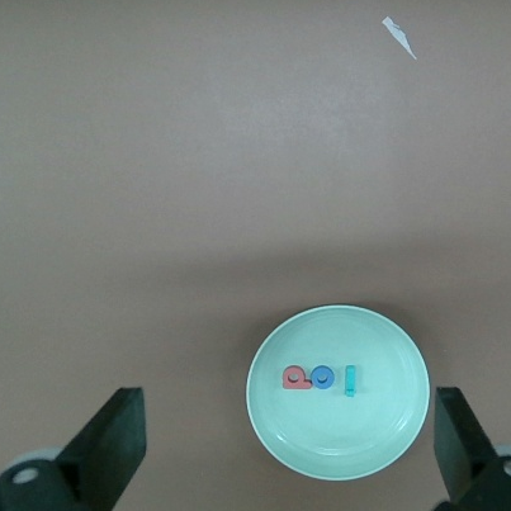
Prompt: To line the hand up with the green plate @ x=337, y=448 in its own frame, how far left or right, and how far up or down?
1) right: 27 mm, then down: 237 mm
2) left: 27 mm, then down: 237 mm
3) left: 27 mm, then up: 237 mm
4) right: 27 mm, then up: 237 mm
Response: 1

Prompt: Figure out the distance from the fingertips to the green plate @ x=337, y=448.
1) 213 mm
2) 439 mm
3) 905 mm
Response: 2

